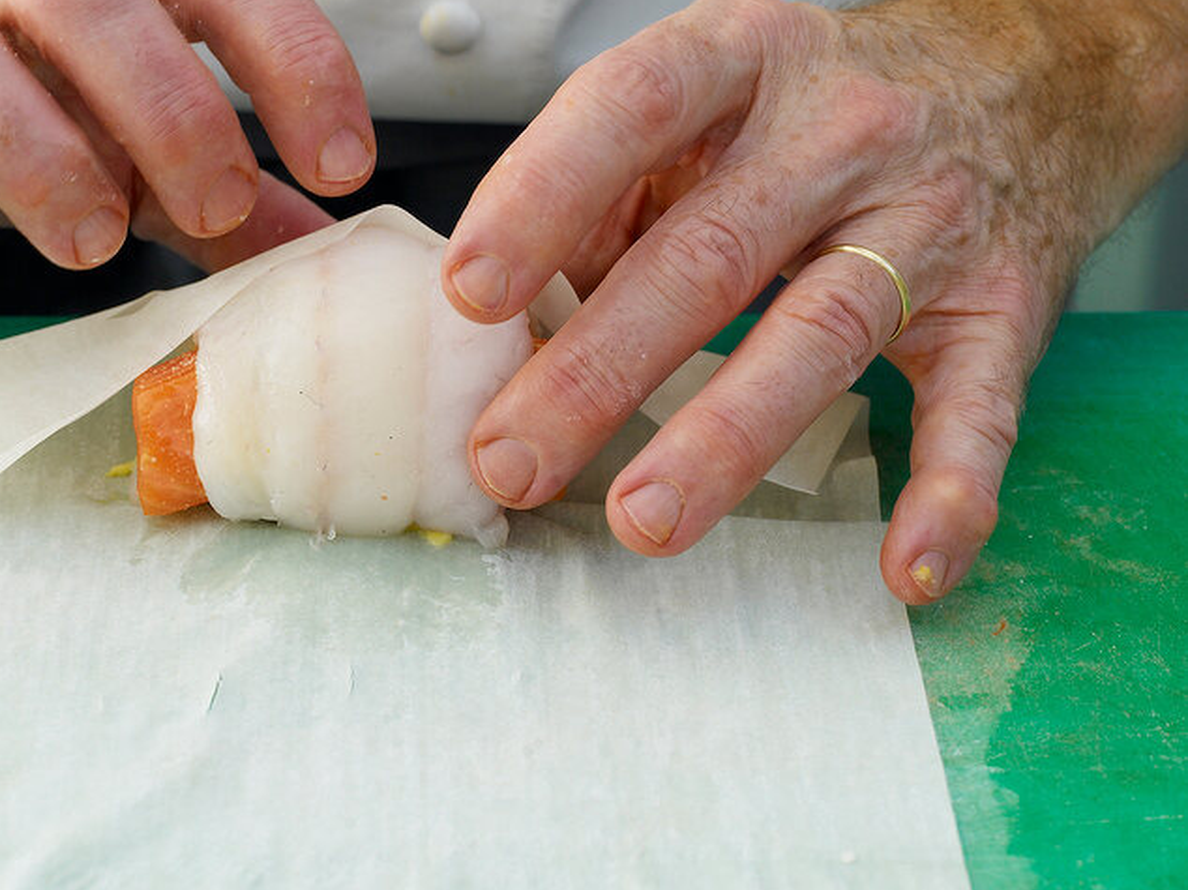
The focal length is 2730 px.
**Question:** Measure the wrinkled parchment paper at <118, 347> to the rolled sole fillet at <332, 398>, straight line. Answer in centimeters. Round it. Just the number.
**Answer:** 7

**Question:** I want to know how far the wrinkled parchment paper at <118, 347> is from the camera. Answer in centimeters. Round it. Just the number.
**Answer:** 66

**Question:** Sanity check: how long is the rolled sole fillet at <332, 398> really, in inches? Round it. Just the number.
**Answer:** 4

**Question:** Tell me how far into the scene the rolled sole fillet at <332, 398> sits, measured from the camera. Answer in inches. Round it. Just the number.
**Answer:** 24

